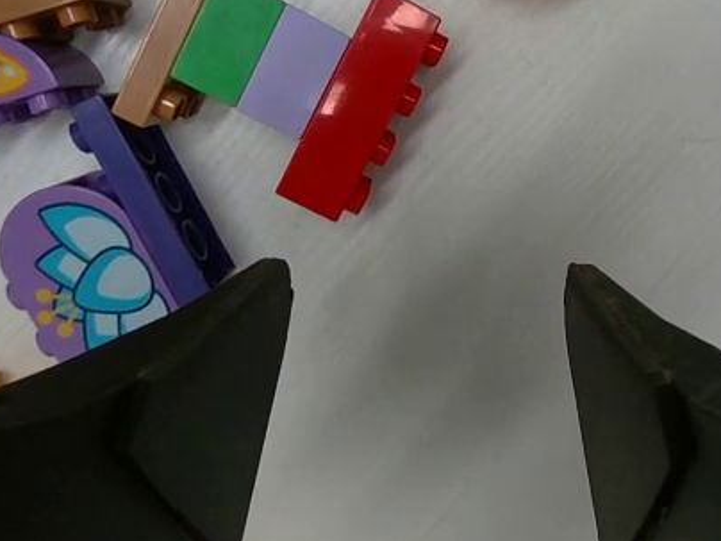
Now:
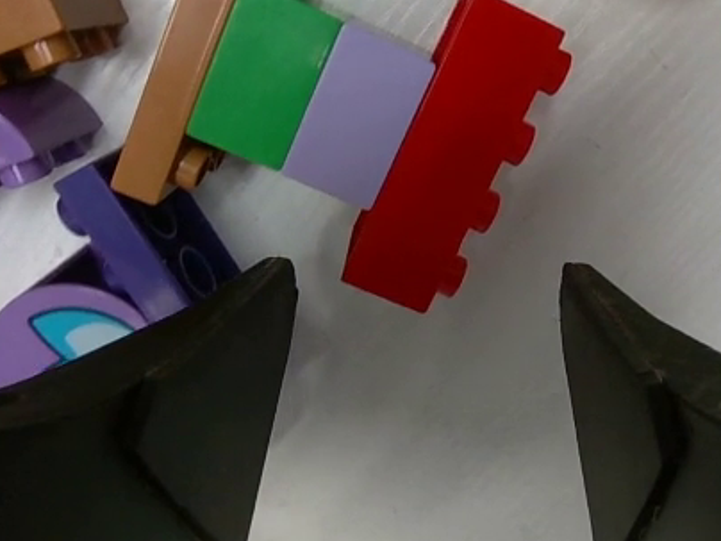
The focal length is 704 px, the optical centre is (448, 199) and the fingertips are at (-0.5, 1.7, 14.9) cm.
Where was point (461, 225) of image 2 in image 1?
[364, 156]
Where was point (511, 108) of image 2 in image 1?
[402, 71]
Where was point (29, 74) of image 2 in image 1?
[57, 33]
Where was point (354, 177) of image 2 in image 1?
[288, 114]
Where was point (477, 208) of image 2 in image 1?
[378, 143]
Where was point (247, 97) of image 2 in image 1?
[216, 52]
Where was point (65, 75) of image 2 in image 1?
[79, 43]
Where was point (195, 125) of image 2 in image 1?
[177, 71]
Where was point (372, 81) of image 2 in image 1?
[304, 46]
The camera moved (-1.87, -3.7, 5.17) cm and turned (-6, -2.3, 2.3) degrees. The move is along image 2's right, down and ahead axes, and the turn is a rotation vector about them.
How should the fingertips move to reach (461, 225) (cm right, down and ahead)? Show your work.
Match in image 1: (364, 156)
Lens distortion: small
Without the rotation = (364, 156) rotated by (6, 2.3, -2.3) degrees = (389, 84)
Disparity in y = 84 - 225 = -141 px
Pixels from centre = 84 - 199 = -115 px
Depth = (focal length · move down - pixels from centre · move ahead) / disparity = (704 · (-3.7) - (-115) · 5.17) / (-141) = (-2604.8 - (-594.55)) / (-141) = -2010.25 / (-141) = 14.3 cm
Right of the camera = (x - centre x) · depth / focal length = (461 - 448) · 14.3 / 704 = 0.3 cm
Down from the camera = (y - centre y) · depth / focal length = (225 - 199) · 14.3 / 704 = 0.5 cm
From the fingertips = (right, down, depth) - fingertips = (0.3, 0.5, 14.3) - (-0.5, 1.7, 14.9) = (0.8, -1.2, -0.6) cm
If I closed now, would that point be between the fingertips? maybe
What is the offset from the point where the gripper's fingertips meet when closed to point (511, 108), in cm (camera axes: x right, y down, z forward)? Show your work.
Match in image 1: (402, 71)
Lens distortion: small
Without the rotation = (402, 71) rotated by (6, 2.3, -2.3) degrees = (423, -5)
Disparity in y = -5 - 108 = -113 px
Pixels from centre = -5 - 199 = -204 px
Depth = (focal length · move down - pixels from centre · move ahead) / disparity = (704 · (-3.7) - (-204) · 5.17) / (-113) = (-2604.8 - (-1054.68)) / (-113) = -1550.12 / (-113) = 13.7 cm
Right of the camera = (x - centre x) · depth / focal length = (511 - 448) · 13.7 / 704 = 1.2 cm
Down from the camera = (y - centre y) · depth / focal length = (108 - 199) · 13.7 / 704 = -1.8 cm
From the fingertips = (right, down, depth) - fingertips = (1.2, -1.8, 13.7) - (-0.5, 1.7, 14.9) = (1.7, -3.5, -1.2) cm
If I closed now, would that point be between the fingertips? no
